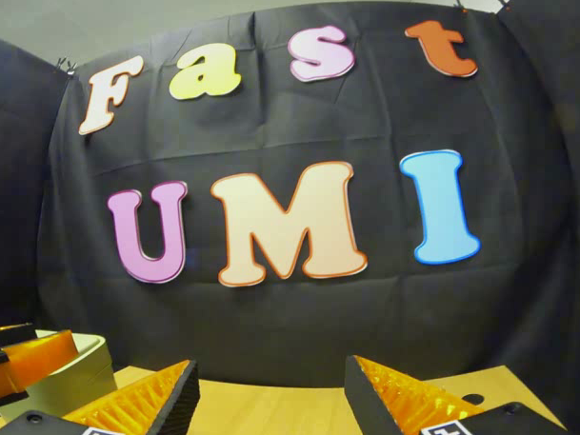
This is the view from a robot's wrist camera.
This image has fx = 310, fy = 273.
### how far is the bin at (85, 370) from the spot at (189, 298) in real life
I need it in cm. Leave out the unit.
46.1

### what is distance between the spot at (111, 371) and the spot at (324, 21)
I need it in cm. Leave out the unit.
122.6

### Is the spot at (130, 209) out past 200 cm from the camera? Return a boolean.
false

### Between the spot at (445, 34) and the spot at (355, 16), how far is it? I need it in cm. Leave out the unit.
31.1

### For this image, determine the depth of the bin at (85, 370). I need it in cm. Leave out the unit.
31.8

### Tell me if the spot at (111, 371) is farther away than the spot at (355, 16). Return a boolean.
false

